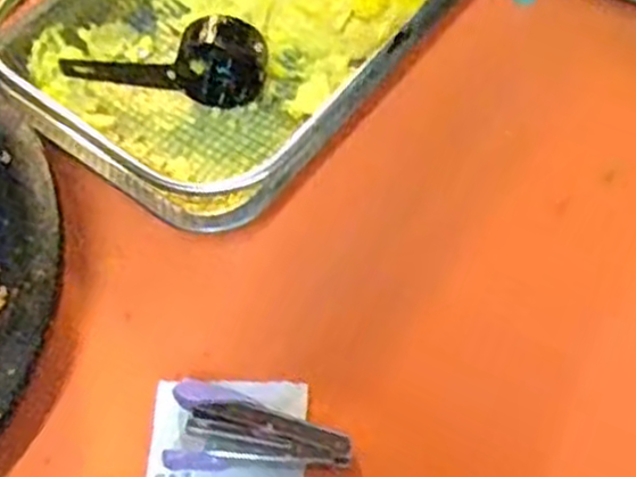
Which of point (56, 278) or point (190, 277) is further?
point (190, 277)

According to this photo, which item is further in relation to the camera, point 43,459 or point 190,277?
point 190,277

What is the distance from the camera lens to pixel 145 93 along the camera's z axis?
58.8 centimetres

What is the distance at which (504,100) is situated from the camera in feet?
1.94

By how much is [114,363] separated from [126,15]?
0.792ft

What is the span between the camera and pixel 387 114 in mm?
584

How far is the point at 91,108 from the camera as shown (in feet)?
1.89

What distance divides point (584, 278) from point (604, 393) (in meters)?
0.07

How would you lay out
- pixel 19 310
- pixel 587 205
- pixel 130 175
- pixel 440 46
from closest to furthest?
pixel 19 310, pixel 130 175, pixel 587 205, pixel 440 46

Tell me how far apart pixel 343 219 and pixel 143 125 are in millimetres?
139

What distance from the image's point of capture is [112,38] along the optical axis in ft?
1.97

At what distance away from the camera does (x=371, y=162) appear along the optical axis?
1.859ft

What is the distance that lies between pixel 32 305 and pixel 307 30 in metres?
0.26

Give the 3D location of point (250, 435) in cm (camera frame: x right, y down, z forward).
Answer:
(-3.4, 9.9, 46.4)

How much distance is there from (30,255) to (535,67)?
1.130ft

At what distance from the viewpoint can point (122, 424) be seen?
491mm

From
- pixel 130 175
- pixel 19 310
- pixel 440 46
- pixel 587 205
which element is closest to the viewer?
pixel 19 310

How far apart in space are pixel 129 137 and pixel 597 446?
32.3 cm

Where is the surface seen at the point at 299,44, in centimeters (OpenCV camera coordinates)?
(-1.2, -12.6, 59.2)

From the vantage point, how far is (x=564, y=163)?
565 millimetres

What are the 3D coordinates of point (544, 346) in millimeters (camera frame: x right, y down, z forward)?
(124, 59, 499)

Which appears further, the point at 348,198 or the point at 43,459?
the point at 348,198

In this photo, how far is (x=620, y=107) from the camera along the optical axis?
0.58m
